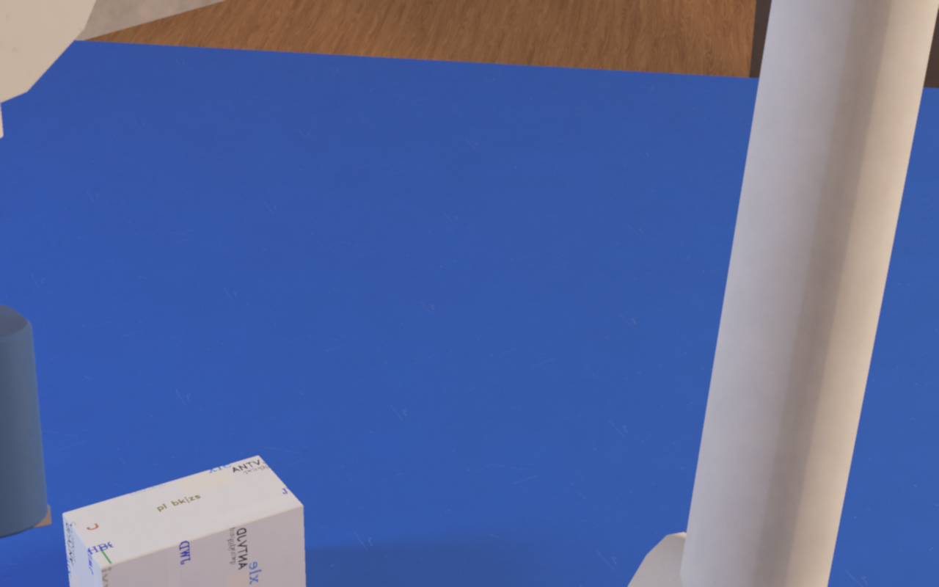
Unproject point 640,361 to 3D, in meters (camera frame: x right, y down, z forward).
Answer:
(0.135, 0.054, 1.549)

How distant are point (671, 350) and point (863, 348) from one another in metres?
0.594

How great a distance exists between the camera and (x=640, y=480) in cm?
140.2

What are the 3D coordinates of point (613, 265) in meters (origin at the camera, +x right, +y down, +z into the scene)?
(0.124, -0.024, 1.692)

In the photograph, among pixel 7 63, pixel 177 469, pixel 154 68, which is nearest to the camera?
pixel 7 63

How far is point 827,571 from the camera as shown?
1.024 m

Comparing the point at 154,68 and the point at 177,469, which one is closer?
the point at 177,469

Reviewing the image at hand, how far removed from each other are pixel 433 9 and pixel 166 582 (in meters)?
3.151

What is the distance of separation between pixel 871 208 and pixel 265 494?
0.474 meters

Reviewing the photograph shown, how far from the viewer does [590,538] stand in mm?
1338

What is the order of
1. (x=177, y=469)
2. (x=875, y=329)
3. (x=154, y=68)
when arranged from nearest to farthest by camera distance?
(x=875, y=329) → (x=177, y=469) → (x=154, y=68)

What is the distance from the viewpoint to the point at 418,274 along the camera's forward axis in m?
1.673

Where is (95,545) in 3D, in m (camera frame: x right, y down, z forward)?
(-0.227, 0.153, 1.192)

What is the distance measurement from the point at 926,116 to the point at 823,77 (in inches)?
44.04

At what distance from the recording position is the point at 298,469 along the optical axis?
140.8 centimetres

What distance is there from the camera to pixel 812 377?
964 millimetres

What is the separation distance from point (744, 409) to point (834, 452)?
2.02 inches

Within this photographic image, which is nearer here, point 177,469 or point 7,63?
point 7,63

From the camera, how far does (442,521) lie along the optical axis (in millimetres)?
1354

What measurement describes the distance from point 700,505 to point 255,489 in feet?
1.127

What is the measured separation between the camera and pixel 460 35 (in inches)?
162.11

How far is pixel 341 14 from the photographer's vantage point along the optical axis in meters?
4.218
